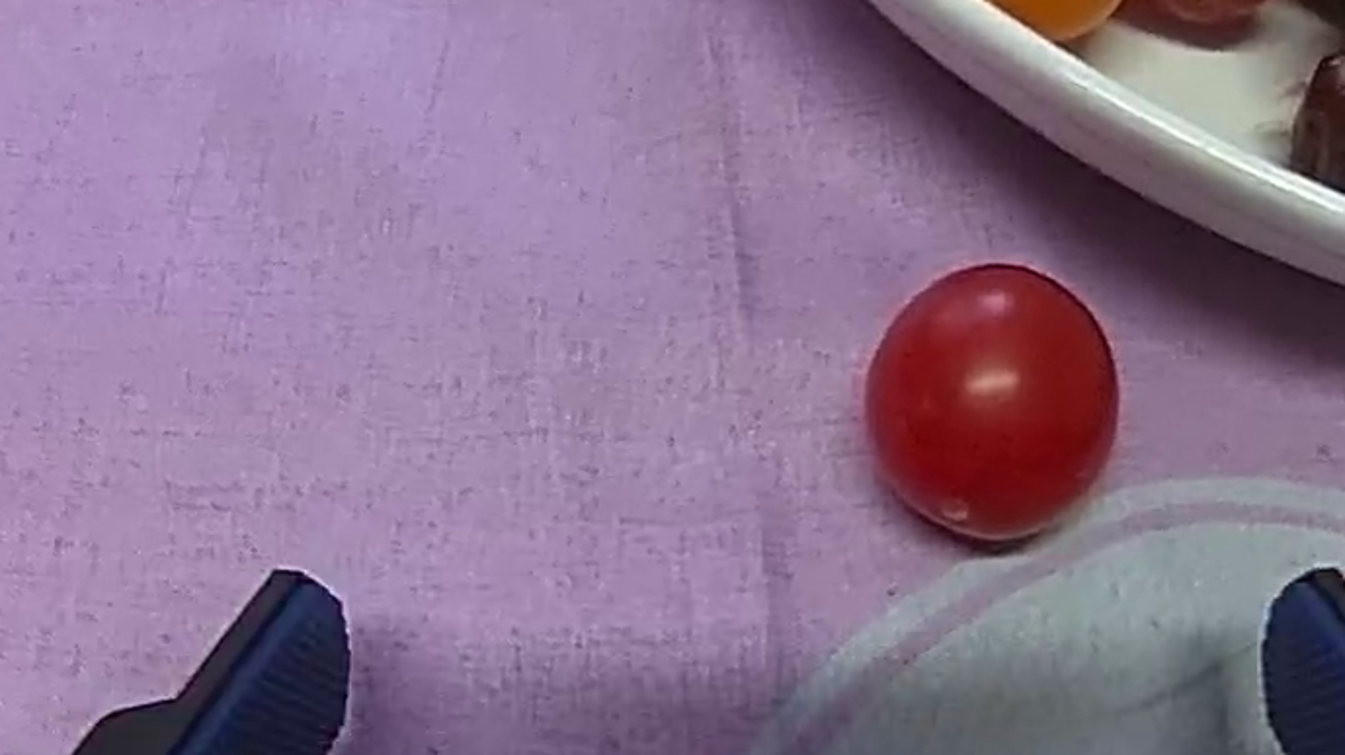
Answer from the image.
(1) Determine whether the tomato at (988, 391) must move left or right to become horizontally centred in the image.
Solution: left
(2) Is the tomato at (988, 391) more than 38 mm in width? Return a boolean.
Solution: false
